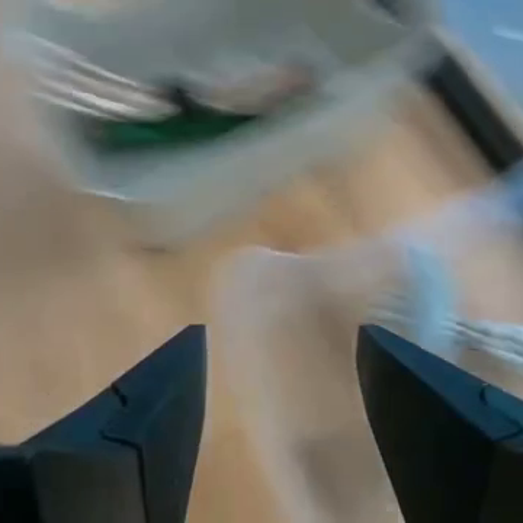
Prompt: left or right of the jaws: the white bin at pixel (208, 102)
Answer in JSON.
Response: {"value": "left"}

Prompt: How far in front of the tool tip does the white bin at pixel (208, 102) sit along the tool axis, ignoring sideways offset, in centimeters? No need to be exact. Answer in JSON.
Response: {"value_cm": 20}

